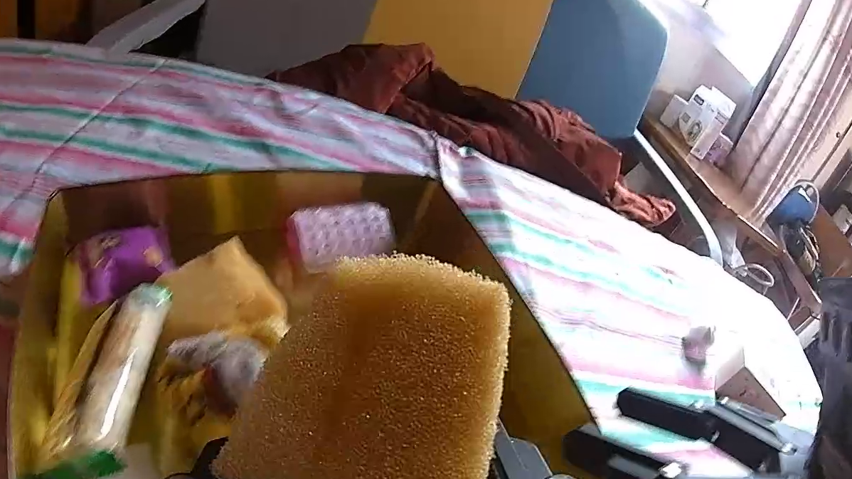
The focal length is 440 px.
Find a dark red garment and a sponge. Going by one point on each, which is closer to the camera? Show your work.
Dark red garment: pixel (542, 139), depth ≈ 58.0 cm
Sponge: pixel (369, 418), depth ≈ 7.3 cm
Compare the depths: 7.3 < 58.0
Answer: sponge
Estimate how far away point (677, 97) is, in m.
1.127
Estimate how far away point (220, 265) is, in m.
0.226
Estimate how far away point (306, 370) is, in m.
0.078
